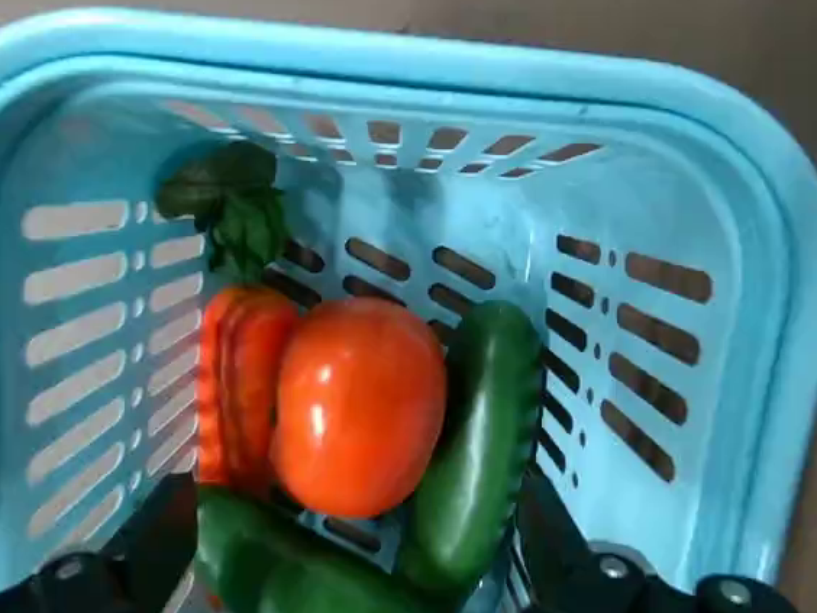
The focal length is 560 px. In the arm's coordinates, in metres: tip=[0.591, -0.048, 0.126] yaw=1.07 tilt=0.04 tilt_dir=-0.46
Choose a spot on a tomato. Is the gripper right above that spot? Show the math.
Tomato: at (364, 373)
Going straight down, the gripper lands at: (370, 411)
Gap right in the picture ~ -0.001 m
Gap up in the picture ~ 0.013 m
Picture right, in the arm's axes = (cos(yaw), sin(yaw)) = (cos(1.07), sin(1.07)) = (0.480, 0.877)
Picture up, in the arm's axes = (-sin(yaw), cos(yaw)) = (-0.877, 0.480)
Move = gap right * picture right + gap up * picture up = -0.001 * (0.480, 0.877) + 0.013 * (-0.877, 0.480) = (-0.012, 0.005) m
Target = tip + move = (0.591, -0.048) + (-0.012, 0.005) = (0.579, -0.043) m
Length of the move = sqrt((-0.012)**2 + 0.005**2) = 0.013 m
Lined up (within 0.02 m)? 0.013 < 0.02, so yes
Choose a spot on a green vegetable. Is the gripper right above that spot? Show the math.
Green vegetable: at (464, 503)
Going straight down, the gripper lands at: (370, 411)
Gap right in the picture ~ 0.039 m
Gap up in the picture ~ -0.053 m
Picture right, in the arm's axes = (cos(yaw), sin(yaw)) = (cos(1.07), sin(1.07)) = (0.480, 0.877)
Picture up, in the arm's axes = (-sin(yaw), cos(yaw)) = (-0.877, 0.480)
Move = gap right * picture right + gap up * picture up = 0.039 * (0.480, 0.877) + (-0.053) * (-0.877, 0.480) = (0.065, 0.009) m
Target = tip + move = (0.591, -0.048) + (0.065, 0.009) = (0.656, -0.039) m
Length of the move = sqrt(0.065**2 + 0.009**2) = 0.066 m
Lined up (within 0.02 m)? 0.066 >= 0.02, so no
